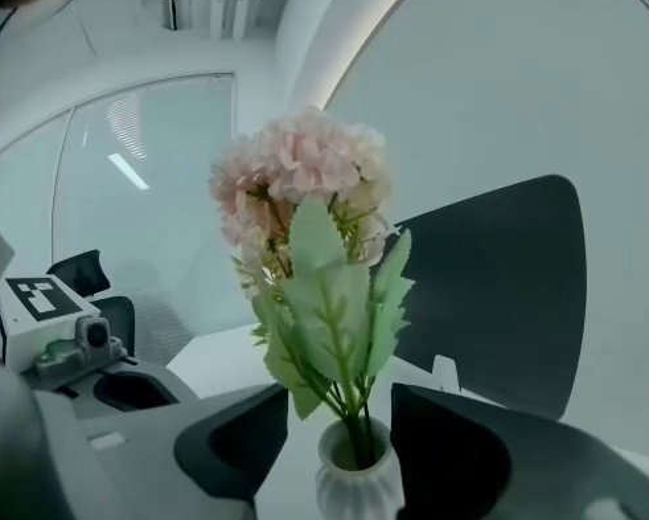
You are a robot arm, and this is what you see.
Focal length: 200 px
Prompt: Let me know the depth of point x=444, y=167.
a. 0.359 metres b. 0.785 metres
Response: a

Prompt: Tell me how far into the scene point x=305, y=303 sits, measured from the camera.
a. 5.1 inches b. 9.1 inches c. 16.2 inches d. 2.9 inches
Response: d

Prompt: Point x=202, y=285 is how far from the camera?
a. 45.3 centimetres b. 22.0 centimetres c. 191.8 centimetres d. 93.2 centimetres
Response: d

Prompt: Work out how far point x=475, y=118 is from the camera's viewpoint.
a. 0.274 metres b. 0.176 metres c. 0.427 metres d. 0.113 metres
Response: a

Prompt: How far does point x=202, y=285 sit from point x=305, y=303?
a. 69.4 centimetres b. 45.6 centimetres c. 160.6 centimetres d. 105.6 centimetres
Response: d

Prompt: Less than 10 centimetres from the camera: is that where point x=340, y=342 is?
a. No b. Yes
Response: b

